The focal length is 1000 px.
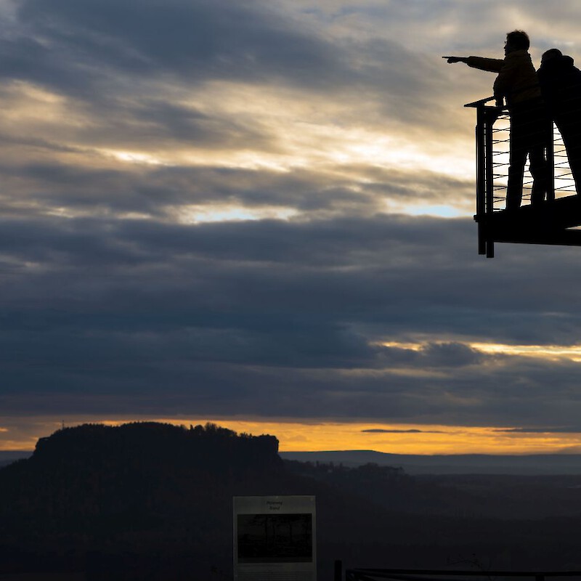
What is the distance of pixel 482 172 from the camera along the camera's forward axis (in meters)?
16.2

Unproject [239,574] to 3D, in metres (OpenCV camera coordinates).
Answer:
(-0.66, 3.64, 12.77)

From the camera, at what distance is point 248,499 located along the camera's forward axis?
12969 mm

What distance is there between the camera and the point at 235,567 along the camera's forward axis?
41.8 feet

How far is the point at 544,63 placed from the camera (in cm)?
1478

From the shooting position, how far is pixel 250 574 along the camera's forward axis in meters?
12.8

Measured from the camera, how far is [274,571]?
1280 cm

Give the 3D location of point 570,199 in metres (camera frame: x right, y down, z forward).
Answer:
(4.21, -1.37, 15.01)

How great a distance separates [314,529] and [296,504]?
0.38m

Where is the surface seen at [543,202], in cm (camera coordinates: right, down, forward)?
(391, -136, 1543)

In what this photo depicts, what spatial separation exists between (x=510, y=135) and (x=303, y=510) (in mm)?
6748

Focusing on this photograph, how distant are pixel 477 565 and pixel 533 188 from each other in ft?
20.7

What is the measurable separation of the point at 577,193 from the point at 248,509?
21.9 feet

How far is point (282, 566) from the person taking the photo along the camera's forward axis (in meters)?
12.8

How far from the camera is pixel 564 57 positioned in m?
14.7

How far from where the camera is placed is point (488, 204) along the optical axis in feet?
53.3
